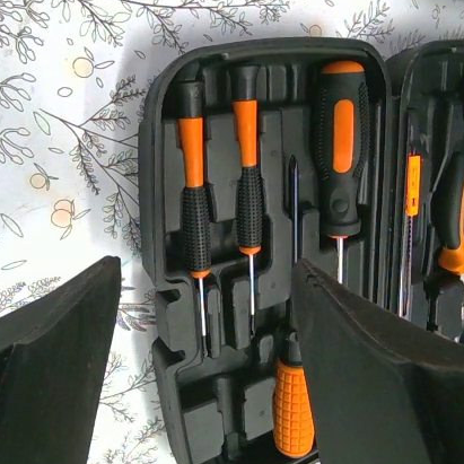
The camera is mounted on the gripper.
Query: Tell me if the fingertips are on the left or right side of the ribbed orange handle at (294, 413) as seen in the image.
Result: left
Query: To get the ribbed orange handle over to the case at (216, 396), would it have to go right or left in the image?
Result: left
